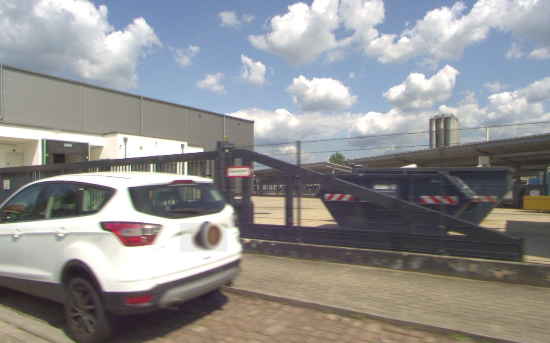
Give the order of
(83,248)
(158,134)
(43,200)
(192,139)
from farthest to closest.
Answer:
(192,139), (158,134), (43,200), (83,248)

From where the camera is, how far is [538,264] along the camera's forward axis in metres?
5.66

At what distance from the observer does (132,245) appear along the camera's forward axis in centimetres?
337

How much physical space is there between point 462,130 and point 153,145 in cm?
3069

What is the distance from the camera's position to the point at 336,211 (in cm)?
630

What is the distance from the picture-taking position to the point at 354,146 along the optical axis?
6.28 m

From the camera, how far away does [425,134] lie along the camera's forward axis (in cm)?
558

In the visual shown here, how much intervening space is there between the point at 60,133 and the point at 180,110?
15.2m

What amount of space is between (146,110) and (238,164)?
111 feet

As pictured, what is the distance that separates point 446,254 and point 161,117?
38.1m

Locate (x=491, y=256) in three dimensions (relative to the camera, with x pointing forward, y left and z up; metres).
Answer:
(5.34, -3.25, -1.23)

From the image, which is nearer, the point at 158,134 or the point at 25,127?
the point at 25,127

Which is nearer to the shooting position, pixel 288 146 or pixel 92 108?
pixel 288 146

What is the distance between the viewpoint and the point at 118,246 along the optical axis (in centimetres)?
332

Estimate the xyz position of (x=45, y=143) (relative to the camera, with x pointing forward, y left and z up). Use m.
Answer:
(27.27, 17.16, 2.03)

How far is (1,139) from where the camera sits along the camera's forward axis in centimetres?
2741

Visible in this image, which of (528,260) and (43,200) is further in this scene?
(528,260)

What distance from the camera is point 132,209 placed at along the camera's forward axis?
137 inches

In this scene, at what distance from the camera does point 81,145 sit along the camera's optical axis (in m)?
29.3

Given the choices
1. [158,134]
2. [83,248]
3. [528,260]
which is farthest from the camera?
[158,134]

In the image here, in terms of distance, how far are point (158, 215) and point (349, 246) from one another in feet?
13.3

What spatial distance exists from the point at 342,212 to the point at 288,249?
49.7 inches

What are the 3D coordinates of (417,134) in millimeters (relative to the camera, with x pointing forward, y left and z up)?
(5723, -2257, 569)
